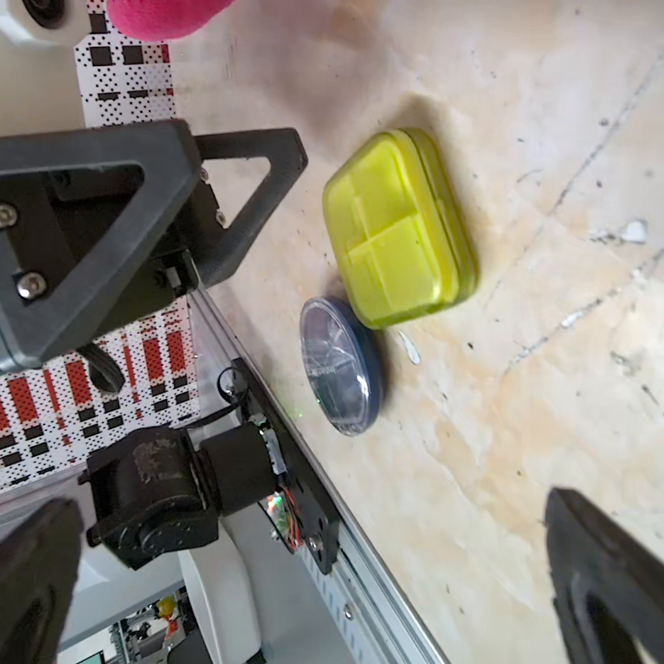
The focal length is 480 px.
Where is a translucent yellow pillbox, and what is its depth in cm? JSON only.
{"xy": [395, 224], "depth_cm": 18.9}
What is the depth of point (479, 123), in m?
0.167
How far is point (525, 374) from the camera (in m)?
0.171
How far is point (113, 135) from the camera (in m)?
0.132
